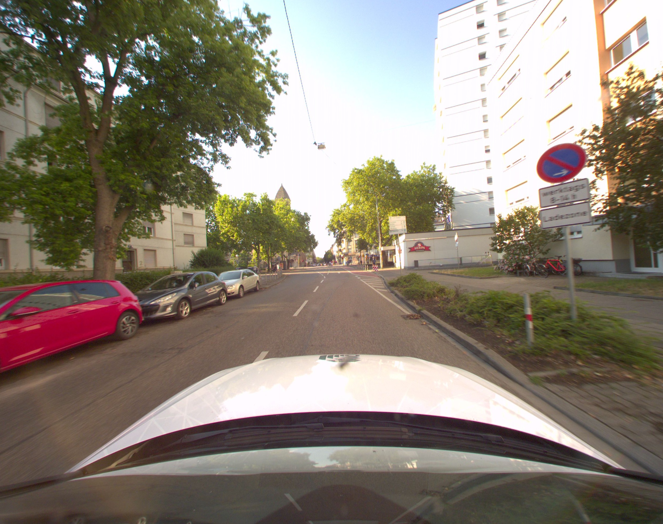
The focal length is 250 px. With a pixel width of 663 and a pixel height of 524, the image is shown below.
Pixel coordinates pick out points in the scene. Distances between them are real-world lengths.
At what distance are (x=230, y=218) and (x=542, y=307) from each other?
49.5 m

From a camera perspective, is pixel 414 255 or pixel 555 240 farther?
pixel 414 255

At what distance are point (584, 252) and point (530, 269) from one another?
2.60 metres

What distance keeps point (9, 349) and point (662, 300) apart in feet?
42.4

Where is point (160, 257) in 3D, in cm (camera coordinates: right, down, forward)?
(-1818, -37, 2563)

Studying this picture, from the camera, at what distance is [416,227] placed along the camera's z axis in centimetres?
4029

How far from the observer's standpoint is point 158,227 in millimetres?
25629

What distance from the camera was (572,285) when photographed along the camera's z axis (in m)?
8.80

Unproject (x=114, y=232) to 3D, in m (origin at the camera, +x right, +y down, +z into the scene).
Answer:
(-9.73, -1.19, 10.90)

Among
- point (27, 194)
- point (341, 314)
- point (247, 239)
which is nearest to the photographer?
point (341, 314)

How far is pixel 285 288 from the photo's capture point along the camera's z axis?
53.6 ft

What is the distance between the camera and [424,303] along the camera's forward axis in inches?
321

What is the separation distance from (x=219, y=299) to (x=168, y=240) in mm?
21614

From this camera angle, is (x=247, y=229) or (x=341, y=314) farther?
(x=247, y=229)

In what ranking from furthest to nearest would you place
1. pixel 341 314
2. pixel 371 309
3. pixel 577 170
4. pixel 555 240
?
1. pixel 555 240
2. pixel 371 309
3. pixel 341 314
4. pixel 577 170

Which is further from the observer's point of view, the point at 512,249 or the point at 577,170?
the point at 512,249

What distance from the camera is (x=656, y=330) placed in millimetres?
4124

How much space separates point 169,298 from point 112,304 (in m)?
2.27

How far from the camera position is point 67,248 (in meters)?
11.0

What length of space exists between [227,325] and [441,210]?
138 feet

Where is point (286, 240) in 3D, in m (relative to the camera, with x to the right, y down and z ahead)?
(-12.30, -4.92, 61.39)

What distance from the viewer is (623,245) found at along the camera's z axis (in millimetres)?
11193

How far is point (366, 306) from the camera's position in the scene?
28.0 feet
